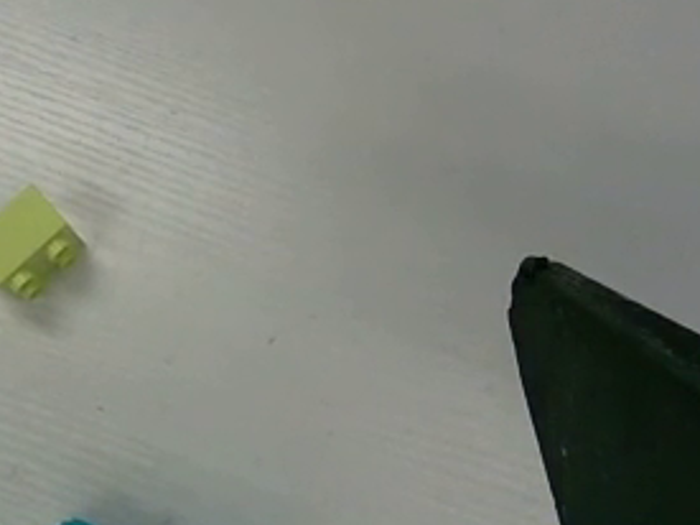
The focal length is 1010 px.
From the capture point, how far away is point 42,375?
1.119 feet

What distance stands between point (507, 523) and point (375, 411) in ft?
0.177

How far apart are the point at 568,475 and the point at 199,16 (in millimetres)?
276

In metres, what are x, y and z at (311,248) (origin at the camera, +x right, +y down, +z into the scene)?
(-0.014, -0.005, 0.356)

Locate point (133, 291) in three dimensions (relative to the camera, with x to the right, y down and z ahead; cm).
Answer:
(-7.6, 1.0, 34.9)

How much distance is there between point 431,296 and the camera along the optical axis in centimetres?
35.6

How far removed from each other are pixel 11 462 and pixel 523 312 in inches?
9.41

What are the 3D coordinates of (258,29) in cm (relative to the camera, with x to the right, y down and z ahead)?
(-3.4, -8.7, 37.0)

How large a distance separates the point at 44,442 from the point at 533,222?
184mm

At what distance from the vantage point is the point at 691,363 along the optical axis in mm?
106

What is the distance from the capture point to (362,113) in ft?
1.203

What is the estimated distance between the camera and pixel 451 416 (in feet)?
1.147

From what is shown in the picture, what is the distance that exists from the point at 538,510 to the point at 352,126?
0.143 metres

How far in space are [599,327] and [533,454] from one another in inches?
9.32

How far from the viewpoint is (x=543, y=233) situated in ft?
1.193

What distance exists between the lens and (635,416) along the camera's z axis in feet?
0.370

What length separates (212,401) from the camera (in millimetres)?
344

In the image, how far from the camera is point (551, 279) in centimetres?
13.9
